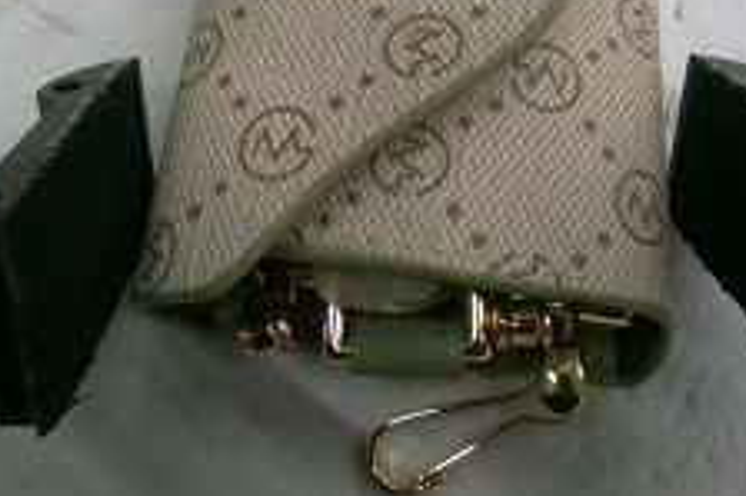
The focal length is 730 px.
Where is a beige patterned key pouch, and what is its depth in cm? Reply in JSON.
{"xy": [414, 154], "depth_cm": 7.6}
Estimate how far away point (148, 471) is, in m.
0.086
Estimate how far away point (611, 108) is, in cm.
8.2
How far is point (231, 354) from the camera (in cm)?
9.2
